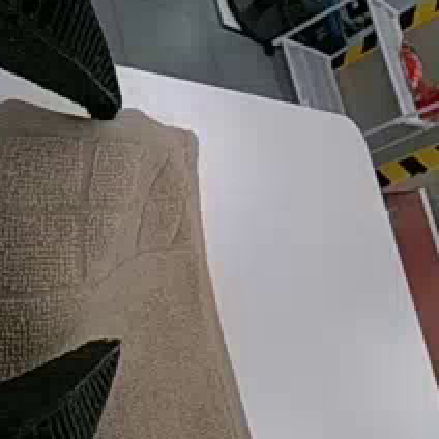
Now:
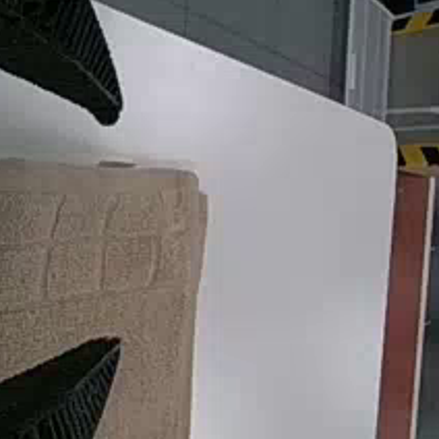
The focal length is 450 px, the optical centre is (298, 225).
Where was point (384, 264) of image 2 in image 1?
[392, 246]
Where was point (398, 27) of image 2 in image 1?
[338, 64]
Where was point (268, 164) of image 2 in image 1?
[239, 168]
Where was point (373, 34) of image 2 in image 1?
[317, 77]
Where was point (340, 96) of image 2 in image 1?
hidden
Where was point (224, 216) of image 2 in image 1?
[211, 223]
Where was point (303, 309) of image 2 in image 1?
[324, 304]
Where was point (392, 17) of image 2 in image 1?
[329, 58]
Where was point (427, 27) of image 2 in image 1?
[363, 55]
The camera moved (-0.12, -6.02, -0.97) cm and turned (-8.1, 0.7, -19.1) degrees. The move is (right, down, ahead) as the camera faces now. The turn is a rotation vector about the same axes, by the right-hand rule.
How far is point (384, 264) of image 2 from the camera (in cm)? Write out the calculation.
Match in image 1: (392, 246)
Lens distortion: small
With the camera's turn undone = (392, 246) rotated by (8.1, -0.7, 19.1) degrees = (385, 212)
Shift in y = 212 - 264 = -52 px
Pixels from centre = 212 - 225 = -13 px
Depth = (focal length * move down - pixels from centre * move ahead) / shift = (450 * (-6.02) - (-13) * (-0.97)) / (-52) = (-2709 - 12.61) / (-52) = -2721.61 / (-52) = 52.3 cm
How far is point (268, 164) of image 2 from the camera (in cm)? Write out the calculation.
Match in image 1: (239, 168)
Lens distortion: small
With the camera's turn undone = (239, 168) rotated by (8.1, -0.7, 19.1) degrees = (265, 85)
Shift in y = 85 - 164 = -79 px
Pixels from centre = 85 - 225 = -140 px
Depth = (focal length * move down - pixels from centre * move ahead) / shift = (450 * (-6.02) - (-140) * (-0.97)) / (-79) = (-2709 - 135.8) / (-79) = -2844.8 / (-79) = 36.0 cm
